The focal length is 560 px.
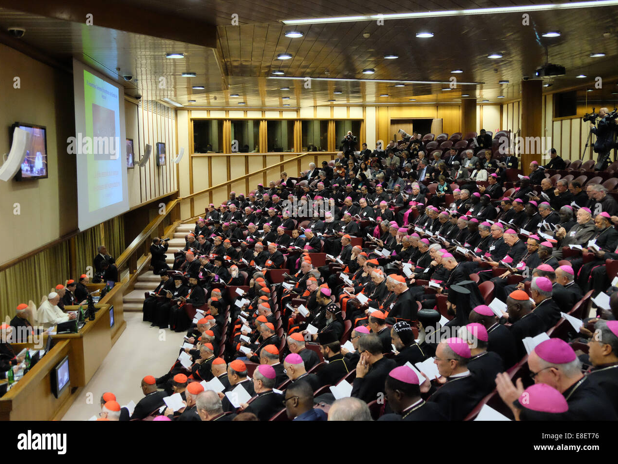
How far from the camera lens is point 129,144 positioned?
1350 cm

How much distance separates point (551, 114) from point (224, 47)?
12.8m

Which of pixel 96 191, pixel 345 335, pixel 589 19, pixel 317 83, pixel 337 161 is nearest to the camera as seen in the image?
pixel 345 335

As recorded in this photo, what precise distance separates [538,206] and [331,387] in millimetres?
6438

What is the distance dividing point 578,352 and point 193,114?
59.7 ft

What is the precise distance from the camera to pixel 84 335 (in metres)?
8.19

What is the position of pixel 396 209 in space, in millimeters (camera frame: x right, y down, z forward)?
(1914, -492, 12237)

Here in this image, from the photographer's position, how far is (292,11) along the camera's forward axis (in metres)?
6.76

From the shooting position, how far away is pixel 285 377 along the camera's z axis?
5215 mm

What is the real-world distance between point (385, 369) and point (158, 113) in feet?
49.0

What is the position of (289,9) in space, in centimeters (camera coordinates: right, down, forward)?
(-24, -263, 663)

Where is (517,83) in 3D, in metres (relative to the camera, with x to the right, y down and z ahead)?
(5.59, -3.97, 15.04)

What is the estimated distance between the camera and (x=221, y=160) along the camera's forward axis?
20886 millimetres

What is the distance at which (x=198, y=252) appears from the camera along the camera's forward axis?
521 inches

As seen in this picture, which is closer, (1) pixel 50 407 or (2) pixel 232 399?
(2) pixel 232 399

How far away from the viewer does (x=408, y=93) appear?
17.0m

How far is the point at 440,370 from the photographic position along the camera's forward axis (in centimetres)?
381

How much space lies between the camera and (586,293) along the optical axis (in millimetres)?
6047

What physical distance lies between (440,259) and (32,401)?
529 centimetres

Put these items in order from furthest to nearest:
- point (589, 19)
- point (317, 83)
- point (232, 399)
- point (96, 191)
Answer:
point (317, 83) → point (96, 191) → point (589, 19) → point (232, 399)

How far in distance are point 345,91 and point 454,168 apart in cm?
392

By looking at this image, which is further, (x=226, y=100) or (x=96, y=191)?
(x=226, y=100)

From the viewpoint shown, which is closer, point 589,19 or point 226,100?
point 589,19
